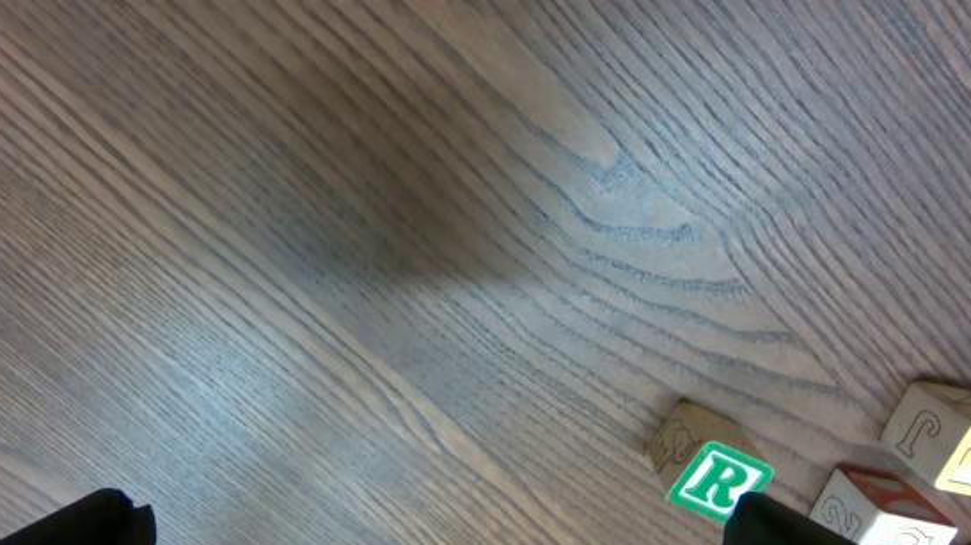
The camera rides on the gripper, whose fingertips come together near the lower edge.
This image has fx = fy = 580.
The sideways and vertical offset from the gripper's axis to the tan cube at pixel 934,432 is 192 millimetres to the right and 57 millimetres down.
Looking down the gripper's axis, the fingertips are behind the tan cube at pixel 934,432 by 101 millimetres.
